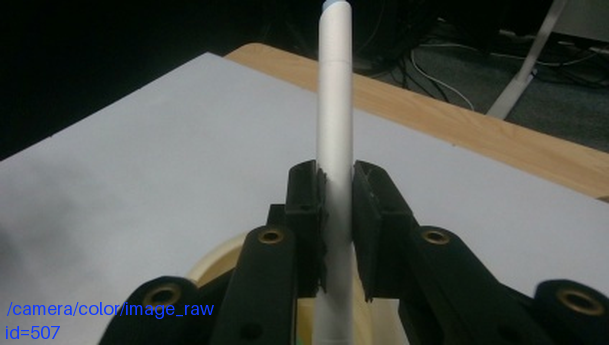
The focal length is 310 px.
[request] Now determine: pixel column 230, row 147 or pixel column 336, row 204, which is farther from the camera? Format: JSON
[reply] {"result": "pixel column 230, row 147"}
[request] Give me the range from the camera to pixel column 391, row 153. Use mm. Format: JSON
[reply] {"result_mm": 321}
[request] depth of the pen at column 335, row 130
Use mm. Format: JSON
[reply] {"result_mm": 93}
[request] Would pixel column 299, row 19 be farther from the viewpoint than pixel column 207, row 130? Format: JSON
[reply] {"result": true}
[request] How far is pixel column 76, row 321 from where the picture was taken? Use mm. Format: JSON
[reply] {"result_mm": 227}
